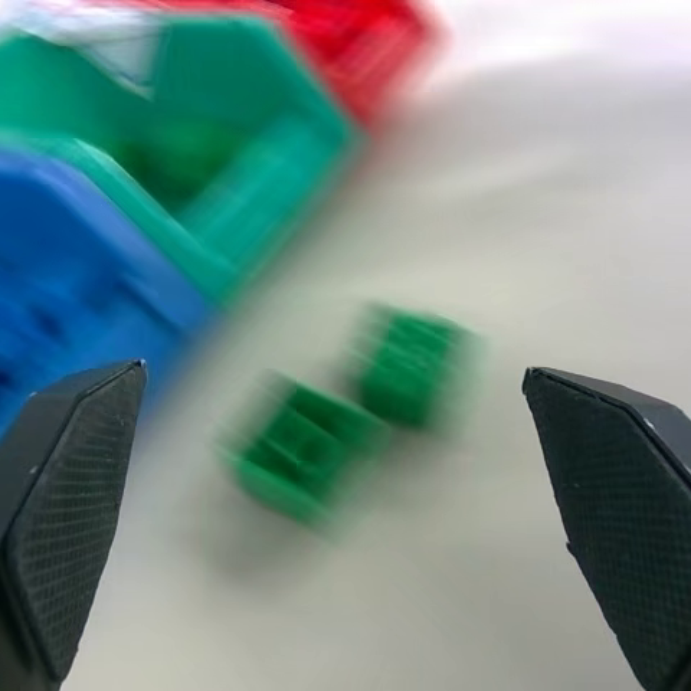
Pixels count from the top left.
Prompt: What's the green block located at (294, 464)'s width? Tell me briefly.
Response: Best guess: 0.030 meters.

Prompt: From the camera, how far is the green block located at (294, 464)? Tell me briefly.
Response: Its depth is about 0.163 meters.

